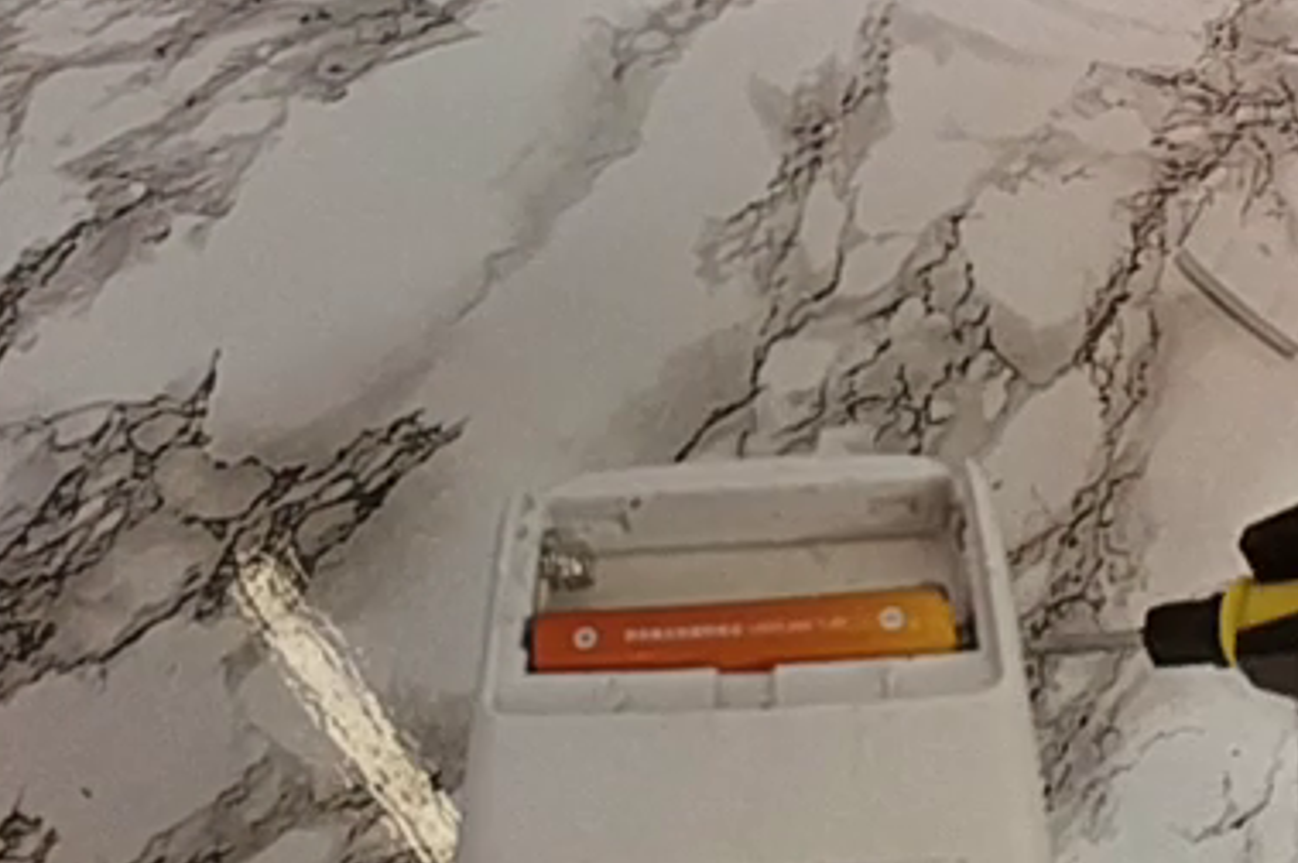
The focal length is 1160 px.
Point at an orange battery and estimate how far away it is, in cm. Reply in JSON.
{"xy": [765, 635], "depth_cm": 11.0}
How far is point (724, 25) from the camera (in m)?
0.330
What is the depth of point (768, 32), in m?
0.333
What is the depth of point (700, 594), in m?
0.119
